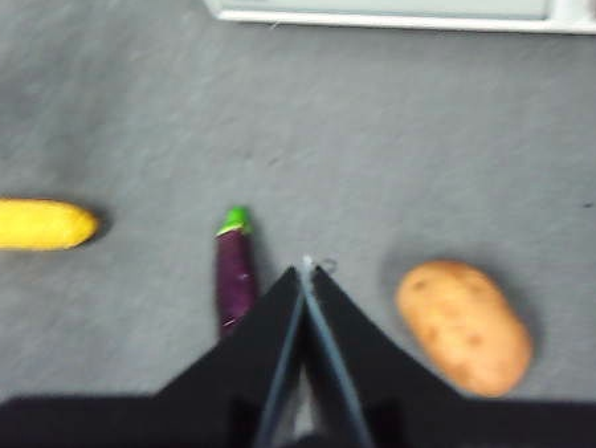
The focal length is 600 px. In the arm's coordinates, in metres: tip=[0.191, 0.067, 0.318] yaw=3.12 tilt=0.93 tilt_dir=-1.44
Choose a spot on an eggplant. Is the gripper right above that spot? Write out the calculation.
Eggplant: pixel (233, 275)
Where the gripper would land: (393, 444)
Gap right in the picture ≈ -0.107 m
Gap up in the picture ≈ 0.111 m
Picture right, in the arm's axes = (cos(yaw), sin(yaw)) = (cos(3.12), sin(3.12)) = (-1.000, 0.022)
Picture up, in the arm's axes = (-sin(yaw), cos(yaw)) = (-0.022, -1.000)
Move = gap right · picture right + gap up · picture up = -0.107 · (-1.000, 0.022) + 0.111 · (-0.022, -1.000) = (0.105, -0.113) m
Target = tip + move = (0.191, 0.067) + (0.105, -0.113) = (0.296, -0.046) m
Distance to move = √(0.105² + (-0.113)²) = 0.154 m
Lined up (within 0.02 m)? 0.154 ≥ 0.02, so no
